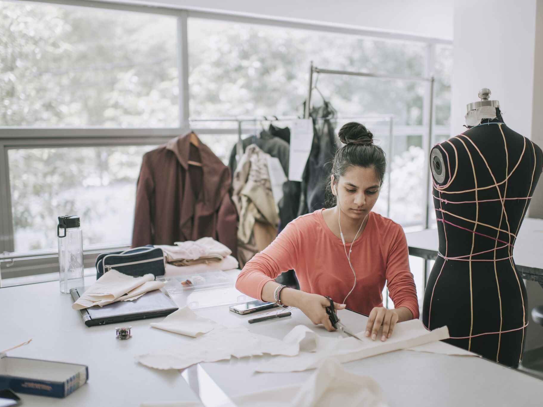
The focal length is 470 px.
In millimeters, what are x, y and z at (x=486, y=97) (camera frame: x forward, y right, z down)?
(1405, 644, -318)

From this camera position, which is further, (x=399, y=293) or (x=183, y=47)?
(x=183, y=47)

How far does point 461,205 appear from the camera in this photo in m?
1.35

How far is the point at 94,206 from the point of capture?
3105mm

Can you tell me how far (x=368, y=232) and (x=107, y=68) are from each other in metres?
2.25

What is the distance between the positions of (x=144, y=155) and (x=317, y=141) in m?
1.07

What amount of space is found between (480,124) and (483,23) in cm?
204

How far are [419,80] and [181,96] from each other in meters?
1.80

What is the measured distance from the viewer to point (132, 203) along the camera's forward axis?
3.24 metres

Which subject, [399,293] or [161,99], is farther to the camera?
[161,99]

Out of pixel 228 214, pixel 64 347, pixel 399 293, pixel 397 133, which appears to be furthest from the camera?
pixel 397 133

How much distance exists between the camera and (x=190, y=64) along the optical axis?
340cm

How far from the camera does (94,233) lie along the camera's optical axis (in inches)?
123

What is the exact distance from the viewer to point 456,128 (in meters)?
3.24

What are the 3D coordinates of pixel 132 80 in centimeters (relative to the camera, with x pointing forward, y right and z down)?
(322, -95, -84)

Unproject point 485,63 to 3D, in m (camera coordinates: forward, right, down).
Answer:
(3.05, 1.39, -0.91)

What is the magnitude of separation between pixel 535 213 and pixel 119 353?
2723 mm

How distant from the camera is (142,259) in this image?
1.85m

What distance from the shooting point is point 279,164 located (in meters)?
3.03

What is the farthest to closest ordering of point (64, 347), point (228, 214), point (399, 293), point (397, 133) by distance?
point (397, 133), point (228, 214), point (399, 293), point (64, 347)

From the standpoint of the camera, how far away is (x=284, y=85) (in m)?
4.26

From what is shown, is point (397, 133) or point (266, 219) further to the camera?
point (397, 133)

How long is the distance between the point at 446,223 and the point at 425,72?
3.40m
